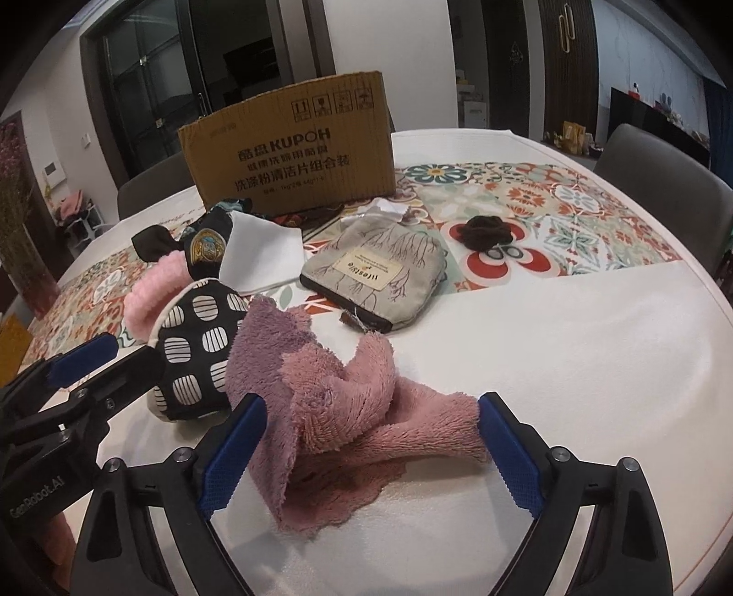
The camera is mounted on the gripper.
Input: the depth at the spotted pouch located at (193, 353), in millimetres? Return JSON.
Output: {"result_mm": 139}
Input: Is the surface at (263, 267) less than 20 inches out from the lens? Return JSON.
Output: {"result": true}
